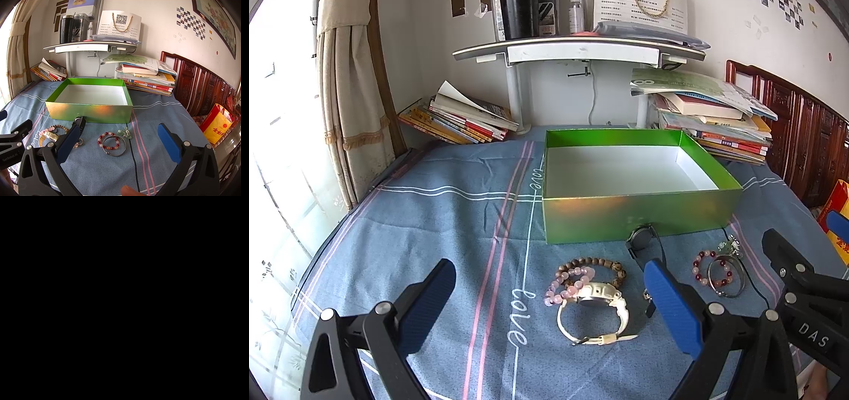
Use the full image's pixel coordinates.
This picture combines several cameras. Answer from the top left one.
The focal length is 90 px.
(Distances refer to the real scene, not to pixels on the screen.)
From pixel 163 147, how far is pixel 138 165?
9.4 centimetres

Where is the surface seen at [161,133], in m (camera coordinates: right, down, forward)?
(0.048, 0.041, 0.094)

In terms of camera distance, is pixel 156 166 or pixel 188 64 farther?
pixel 188 64

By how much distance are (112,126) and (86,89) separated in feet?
0.787

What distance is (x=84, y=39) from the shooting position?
42.1cm

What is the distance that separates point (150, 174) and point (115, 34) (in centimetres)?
60.4

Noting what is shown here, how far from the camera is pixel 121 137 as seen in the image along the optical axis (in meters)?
0.250

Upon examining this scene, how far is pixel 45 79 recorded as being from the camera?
0.495 metres

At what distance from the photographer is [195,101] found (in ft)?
2.592

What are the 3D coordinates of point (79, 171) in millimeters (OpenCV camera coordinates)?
(-89, 164, 146)

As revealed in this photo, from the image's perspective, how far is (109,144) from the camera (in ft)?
0.734

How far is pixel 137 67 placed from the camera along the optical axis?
0.409 m

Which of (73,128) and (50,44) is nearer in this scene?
(73,128)

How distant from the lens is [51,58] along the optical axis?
0.553 m

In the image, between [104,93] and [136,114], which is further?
[104,93]

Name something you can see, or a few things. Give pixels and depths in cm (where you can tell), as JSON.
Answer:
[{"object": "wooden headboard", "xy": [200, 86]}, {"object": "silver bangle", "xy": [119, 149]}, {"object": "green charm", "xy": [126, 132], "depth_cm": 25.4}, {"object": "white watch", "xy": [48, 136], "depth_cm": 16.6}, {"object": "yellow bag", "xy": [217, 126]}, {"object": "open green box", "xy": [90, 112], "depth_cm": 25.6}]

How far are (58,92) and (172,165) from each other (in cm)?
45.1

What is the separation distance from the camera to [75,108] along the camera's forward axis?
24.4 cm
